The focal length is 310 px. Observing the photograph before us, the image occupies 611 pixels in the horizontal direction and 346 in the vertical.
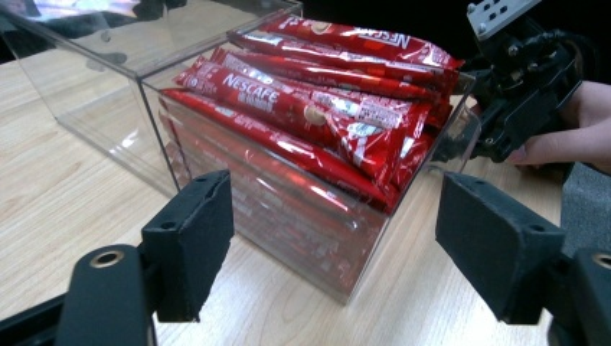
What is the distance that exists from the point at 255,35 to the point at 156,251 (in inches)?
7.43

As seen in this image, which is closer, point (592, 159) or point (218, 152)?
point (218, 152)

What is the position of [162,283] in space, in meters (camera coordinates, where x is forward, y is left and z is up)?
(0.068, 0.032, -0.024)

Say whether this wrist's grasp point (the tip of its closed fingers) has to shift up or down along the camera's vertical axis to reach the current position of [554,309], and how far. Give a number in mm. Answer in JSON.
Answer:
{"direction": "down", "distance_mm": 21}

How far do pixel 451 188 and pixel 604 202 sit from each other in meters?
1.43

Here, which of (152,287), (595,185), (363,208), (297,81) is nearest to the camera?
(152,287)

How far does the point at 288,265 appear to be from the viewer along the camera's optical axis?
0.692 ft

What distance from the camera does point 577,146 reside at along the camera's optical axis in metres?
0.23

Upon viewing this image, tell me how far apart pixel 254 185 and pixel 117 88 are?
3.92 inches

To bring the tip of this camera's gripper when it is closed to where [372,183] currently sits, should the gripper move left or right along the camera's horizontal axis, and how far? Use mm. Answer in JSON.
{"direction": "right", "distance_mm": 20}

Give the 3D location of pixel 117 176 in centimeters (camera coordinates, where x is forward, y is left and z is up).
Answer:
(26.1, 15.8, -0.3)

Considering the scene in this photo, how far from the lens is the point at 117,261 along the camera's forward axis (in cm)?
6.2

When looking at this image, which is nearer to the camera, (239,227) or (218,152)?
(218,152)

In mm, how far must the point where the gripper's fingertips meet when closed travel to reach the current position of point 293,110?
62

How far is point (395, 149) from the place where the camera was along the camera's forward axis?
0.485 ft

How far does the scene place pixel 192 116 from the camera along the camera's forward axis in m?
0.17

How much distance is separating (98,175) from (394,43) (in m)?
0.25

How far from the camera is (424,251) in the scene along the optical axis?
0.739ft

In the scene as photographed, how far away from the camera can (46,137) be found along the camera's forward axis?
28.9 centimetres

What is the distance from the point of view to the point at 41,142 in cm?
28.5

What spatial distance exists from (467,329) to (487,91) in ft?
0.63

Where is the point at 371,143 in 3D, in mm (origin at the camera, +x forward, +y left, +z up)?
(145, -30, 14)

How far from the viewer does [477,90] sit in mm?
272

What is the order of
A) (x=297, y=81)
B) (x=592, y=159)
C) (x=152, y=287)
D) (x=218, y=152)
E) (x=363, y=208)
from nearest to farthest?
(x=152, y=287)
(x=363, y=208)
(x=218, y=152)
(x=297, y=81)
(x=592, y=159)

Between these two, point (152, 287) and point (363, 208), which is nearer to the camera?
point (152, 287)

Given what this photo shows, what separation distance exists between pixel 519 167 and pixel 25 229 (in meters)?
0.41

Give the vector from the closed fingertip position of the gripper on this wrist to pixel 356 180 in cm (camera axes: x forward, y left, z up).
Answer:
(2.8, -1.3, 0.4)
